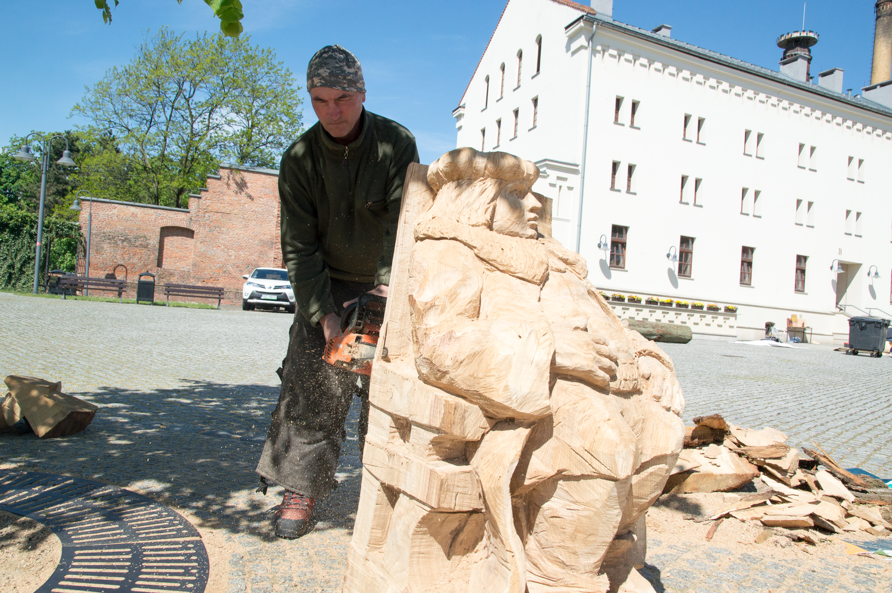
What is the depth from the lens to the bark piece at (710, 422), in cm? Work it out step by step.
Opposite edges: (692, 420), (726, 423)
Real size parallel to the image plane ≈ 23.0 cm
Size in pixels = √((726 - 692)² + (423 - 420)²) = 34 px
Focal length ≈ 610 px
Distance = focal length × real size / size in pixels = 610 × 23.0 / 34 = 412.6 cm
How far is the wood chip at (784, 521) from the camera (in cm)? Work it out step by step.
Opposite edges: (760, 520), (813, 522)
Real size parallel to the image plane ≈ 29.1 cm
Size in pixels = √((813 - 760)² + (522 - 520)²) = 53 px
Distance = focal length × real size / size in pixels = 610 × 29.1 / 53 = 334.9 cm
